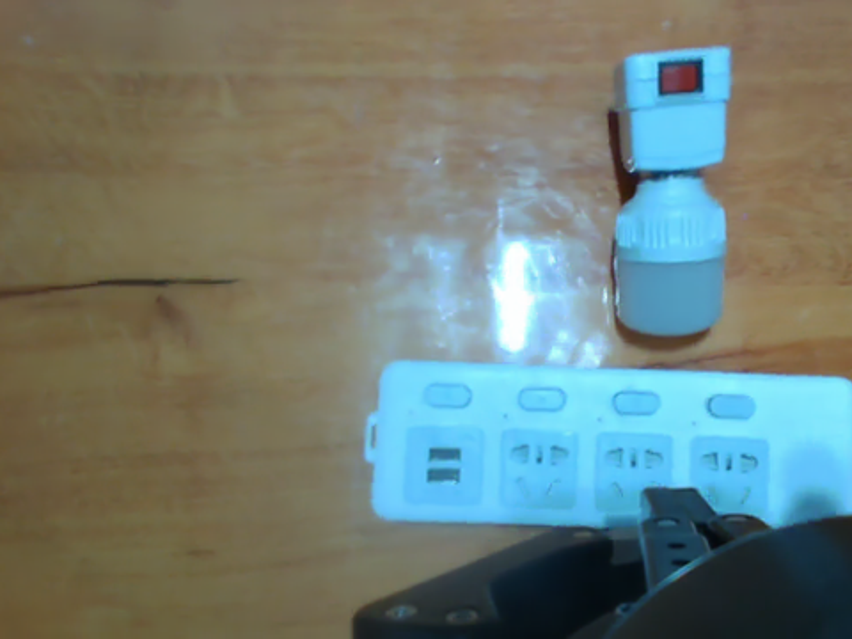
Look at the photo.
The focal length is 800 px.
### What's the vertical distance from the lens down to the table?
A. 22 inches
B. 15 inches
B

